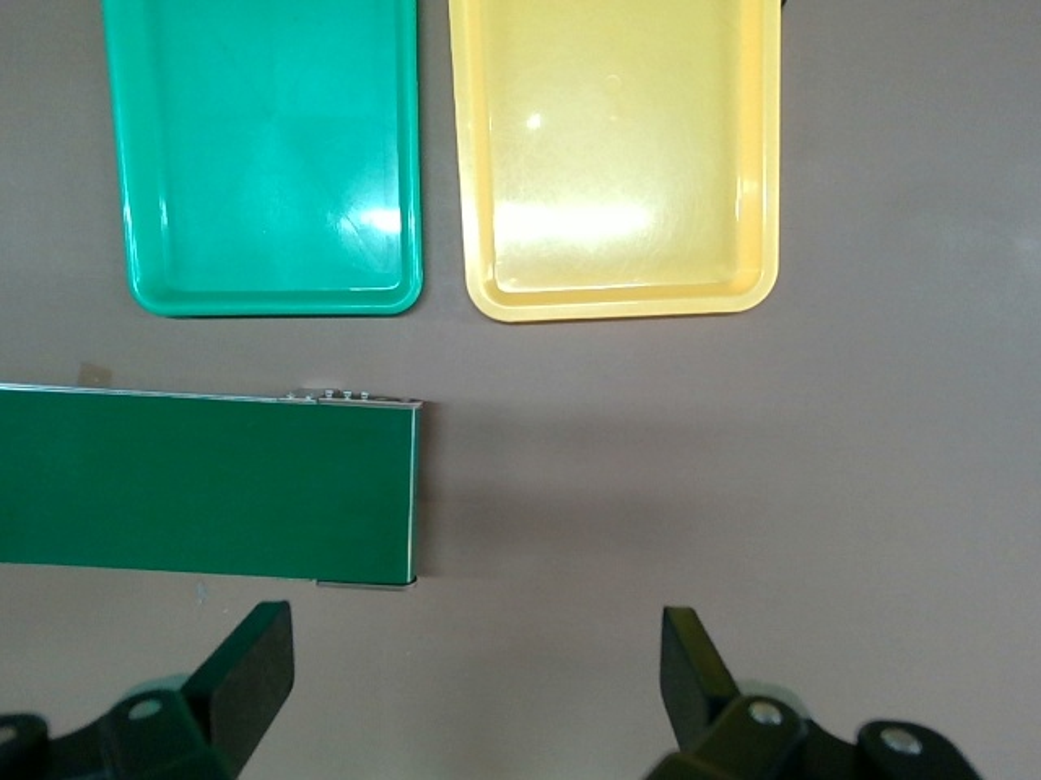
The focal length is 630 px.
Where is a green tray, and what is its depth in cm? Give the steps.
Position in the image: (265, 114)
Edge pixels: (117, 158), (416, 156)
Span in the image = √((416 − 117)² + (158 − 156)²) = 299 px
True span ≈ 25.0 cm
Distance from the camera = focal length × true span ÷ span in the image = 630 × 25.0 ÷ 299 = 52.7 cm
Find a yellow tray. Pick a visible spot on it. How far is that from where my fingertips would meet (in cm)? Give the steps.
Where the fingertips would meet: pixel (483, 621), depth ≈ 16.4 cm
Yellow tray: pixel (615, 121), depth ≈ 53.7 cm
Ahead = object depth − fingertip depth = 53.7 − 16.4 = 37.3 cm
Right of the fingertips ≈ 8.9 cm
Down from the fingertips ≈ -29.3 cm
Distance = √(ahead² + right² + down²) = √(37.3² + 8.9² + (-29.3)²) = 48.3 cm
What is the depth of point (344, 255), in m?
0.555
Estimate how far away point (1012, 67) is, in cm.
52.9
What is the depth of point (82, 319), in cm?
56.3
